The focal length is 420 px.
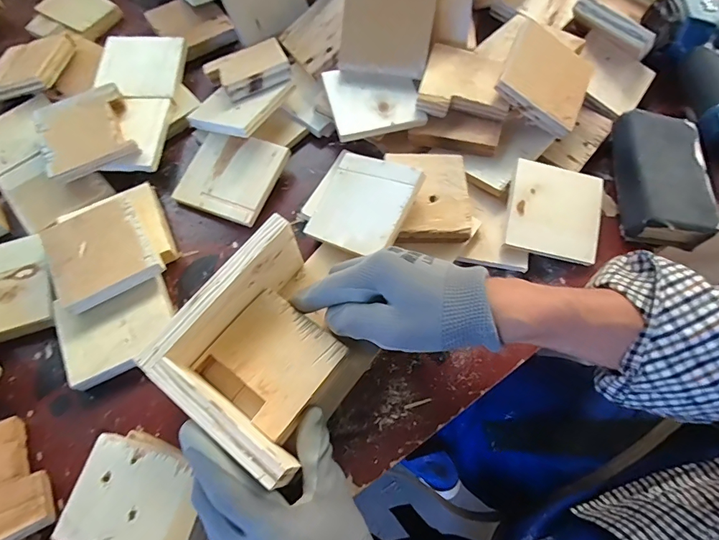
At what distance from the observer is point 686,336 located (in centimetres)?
26.3

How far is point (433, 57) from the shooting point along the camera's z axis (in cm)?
43.0

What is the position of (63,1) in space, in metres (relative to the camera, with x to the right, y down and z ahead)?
(-0.373, -0.338, 0.525)

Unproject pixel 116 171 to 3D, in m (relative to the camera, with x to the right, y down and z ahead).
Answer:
(-0.253, -0.102, 0.435)

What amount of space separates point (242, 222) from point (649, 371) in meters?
0.353

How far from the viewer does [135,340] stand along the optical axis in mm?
356

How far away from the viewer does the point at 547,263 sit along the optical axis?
0.406m

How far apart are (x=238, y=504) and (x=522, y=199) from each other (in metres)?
0.344

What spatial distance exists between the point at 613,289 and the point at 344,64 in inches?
13.12

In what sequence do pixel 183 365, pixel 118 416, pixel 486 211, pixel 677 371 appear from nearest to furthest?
pixel 677 371
pixel 183 365
pixel 118 416
pixel 486 211

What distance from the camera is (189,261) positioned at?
409 mm

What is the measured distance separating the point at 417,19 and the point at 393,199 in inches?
7.48

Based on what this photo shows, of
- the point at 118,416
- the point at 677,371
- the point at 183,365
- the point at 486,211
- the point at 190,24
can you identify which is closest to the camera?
the point at 677,371

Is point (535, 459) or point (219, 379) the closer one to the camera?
point (219, 379)

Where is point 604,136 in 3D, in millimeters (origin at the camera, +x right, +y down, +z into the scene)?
(263, -143, 448)

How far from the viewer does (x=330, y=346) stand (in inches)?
12.85

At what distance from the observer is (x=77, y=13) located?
51.6 cm

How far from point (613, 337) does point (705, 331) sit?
5.0 centimetres

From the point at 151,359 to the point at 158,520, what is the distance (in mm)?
112

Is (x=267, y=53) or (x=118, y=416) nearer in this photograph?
(x=118, y=416)

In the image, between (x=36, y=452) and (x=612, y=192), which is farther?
(x=612, y=192)

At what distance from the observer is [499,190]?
1.357ft

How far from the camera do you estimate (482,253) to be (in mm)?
402
